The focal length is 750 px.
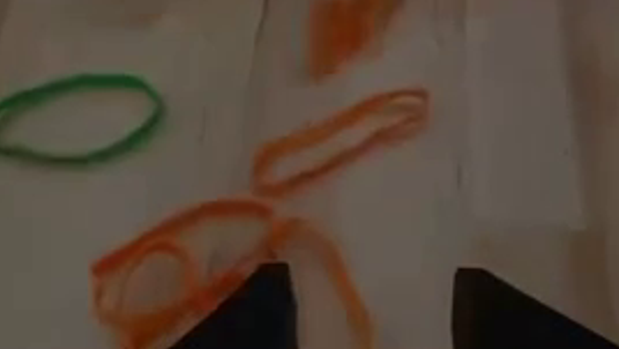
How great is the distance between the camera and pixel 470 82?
1.035ft

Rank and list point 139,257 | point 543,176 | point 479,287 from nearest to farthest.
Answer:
point 479,287, point 139,257, point 543,176

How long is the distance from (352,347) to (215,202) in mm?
75

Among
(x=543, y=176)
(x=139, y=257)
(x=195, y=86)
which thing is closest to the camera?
(x=139, y=257)

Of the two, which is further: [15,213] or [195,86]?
[195,86]

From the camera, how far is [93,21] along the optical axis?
1.100ft

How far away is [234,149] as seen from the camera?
293 mm

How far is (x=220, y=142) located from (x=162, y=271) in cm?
6.0

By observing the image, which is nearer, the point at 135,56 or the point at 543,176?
the point at 543,176

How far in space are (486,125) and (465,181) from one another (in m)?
0.030

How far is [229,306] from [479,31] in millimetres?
269

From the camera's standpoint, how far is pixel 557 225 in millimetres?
274

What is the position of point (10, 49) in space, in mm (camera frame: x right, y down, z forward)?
(-129, -54, 324)

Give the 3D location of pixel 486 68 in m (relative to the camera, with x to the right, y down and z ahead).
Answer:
(0.076, -0.045, 0.320)

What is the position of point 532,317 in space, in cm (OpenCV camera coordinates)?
(2.6, 1.7, 8.7)

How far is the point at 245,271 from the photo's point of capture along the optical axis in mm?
260

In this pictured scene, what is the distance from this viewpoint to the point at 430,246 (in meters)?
0.268

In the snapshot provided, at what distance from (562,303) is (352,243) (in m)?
0.075

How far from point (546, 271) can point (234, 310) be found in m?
0.197

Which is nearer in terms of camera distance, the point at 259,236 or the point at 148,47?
the point at 259,236

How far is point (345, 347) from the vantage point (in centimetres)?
24.5

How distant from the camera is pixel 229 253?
265mm

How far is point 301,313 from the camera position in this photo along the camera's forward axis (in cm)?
25.2
